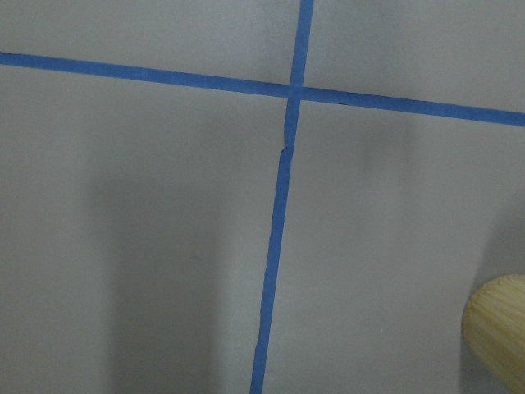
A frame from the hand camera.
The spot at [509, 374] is 6.3 cm above the work surface.
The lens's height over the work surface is 29.9 cm.
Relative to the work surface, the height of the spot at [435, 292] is 0.0 cm.
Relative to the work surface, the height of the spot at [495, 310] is 3.2 cm.
